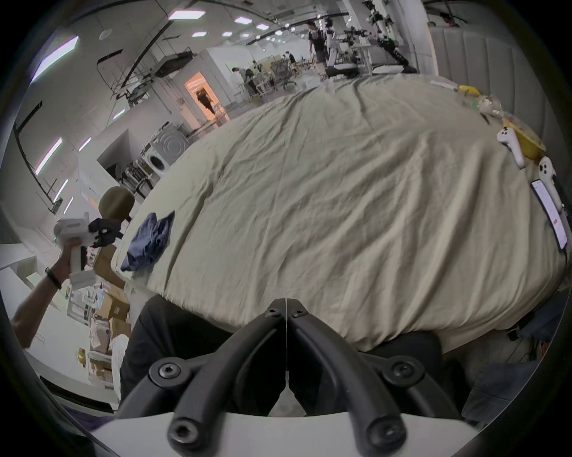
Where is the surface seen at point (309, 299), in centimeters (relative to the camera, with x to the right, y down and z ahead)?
(2.6, 8.0, 18.0)

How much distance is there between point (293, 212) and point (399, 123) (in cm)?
33.9

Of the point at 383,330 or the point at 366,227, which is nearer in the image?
the point at 383,330

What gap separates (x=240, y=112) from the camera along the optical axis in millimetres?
4131

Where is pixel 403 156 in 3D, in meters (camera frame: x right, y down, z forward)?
(0.206, -0.128, 0.234)

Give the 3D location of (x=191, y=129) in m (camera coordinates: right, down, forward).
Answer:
(-4.137, -4.317, 5.817)

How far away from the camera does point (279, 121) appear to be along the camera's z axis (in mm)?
535

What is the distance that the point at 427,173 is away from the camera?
0.196 metres

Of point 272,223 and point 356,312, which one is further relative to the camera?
point 272,223

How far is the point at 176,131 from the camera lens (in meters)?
2.138

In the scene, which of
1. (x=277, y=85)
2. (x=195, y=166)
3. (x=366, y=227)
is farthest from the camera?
(x=277, y=85)

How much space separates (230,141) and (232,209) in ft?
1.511

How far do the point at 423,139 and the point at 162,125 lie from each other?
345.51 inches

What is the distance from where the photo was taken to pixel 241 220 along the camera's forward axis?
301mm

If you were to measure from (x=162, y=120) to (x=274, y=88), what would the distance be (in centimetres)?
524.6

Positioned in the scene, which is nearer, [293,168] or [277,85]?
[293,168]

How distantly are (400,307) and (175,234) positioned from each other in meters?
0.482

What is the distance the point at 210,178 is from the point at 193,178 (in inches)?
6.10

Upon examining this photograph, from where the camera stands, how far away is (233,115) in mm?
4298

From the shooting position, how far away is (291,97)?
741 millimetres

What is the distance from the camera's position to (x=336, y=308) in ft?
0.534

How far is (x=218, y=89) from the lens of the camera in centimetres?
496.4

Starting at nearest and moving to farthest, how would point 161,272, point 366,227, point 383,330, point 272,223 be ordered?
1. point 383,330
2. point 366,227
3. point 272,223
4. point 161,272
